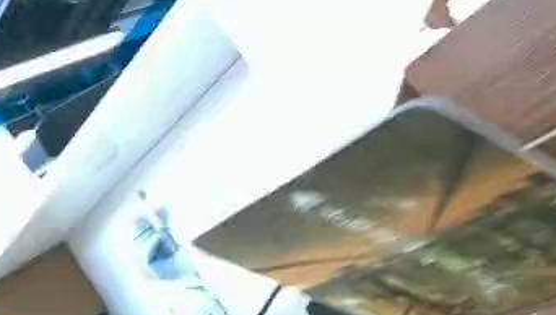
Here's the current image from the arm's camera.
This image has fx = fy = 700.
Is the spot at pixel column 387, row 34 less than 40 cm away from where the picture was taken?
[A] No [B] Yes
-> A
